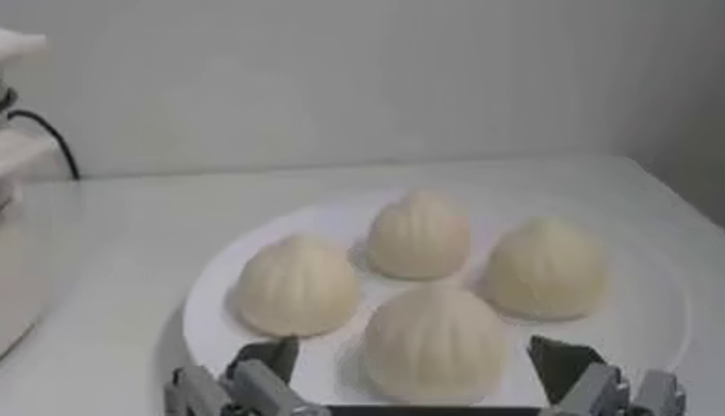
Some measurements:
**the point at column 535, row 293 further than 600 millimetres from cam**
No.

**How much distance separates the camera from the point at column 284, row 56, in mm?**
644 millimetres.

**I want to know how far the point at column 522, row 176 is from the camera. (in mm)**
627 millimetres.

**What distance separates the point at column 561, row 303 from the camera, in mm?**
366 millimetres.

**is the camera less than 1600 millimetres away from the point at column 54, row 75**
Yes.

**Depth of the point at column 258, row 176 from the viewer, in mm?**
678 millimetres.

